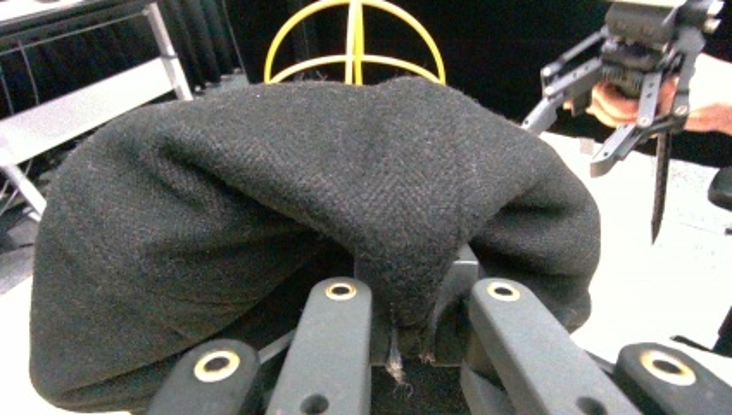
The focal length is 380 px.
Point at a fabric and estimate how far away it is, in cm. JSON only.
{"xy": [251, 178], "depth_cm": 7.6}
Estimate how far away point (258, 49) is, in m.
1.643
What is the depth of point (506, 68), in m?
1.413
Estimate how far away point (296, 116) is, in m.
0.085
